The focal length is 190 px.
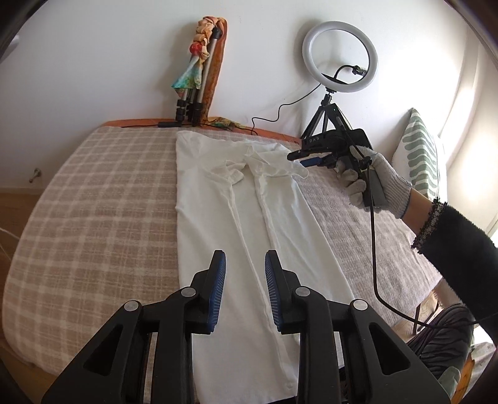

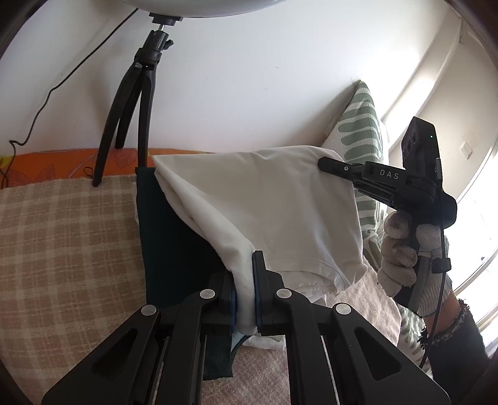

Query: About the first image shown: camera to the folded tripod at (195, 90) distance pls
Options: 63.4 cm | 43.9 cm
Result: 43.9 cm
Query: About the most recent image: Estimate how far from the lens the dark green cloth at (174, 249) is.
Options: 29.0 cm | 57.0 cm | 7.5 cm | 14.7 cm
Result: 14.7 cm
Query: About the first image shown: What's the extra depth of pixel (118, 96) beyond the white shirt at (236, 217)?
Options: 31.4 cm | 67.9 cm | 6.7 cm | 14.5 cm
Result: 14.5 cm
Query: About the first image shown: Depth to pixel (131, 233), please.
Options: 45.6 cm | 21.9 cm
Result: 21.9 cm
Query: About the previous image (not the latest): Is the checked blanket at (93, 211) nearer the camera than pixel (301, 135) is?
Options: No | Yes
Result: Yes
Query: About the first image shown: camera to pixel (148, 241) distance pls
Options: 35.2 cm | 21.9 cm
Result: 21.9 cm
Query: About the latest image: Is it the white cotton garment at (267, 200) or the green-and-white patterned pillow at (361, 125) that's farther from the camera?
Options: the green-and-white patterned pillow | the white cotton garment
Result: the green-and-white patterned pillow
